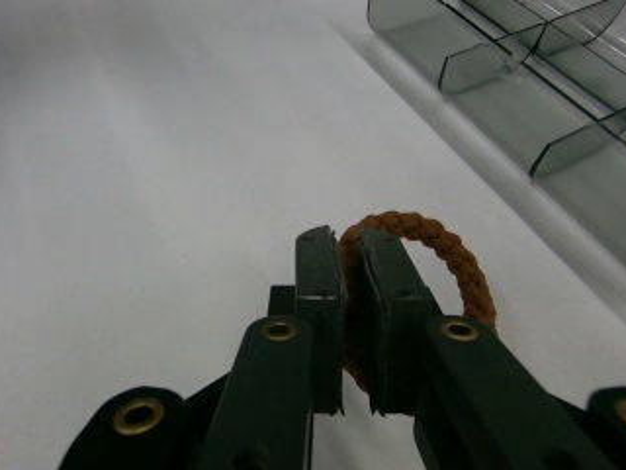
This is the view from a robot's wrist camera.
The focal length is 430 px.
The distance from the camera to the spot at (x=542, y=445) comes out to 4.4 cm.
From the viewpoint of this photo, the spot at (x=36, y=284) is 14.7 cm away.
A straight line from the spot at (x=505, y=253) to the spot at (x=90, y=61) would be 21.8 cm long.
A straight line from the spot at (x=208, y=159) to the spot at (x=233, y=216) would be 3.3 cm long.
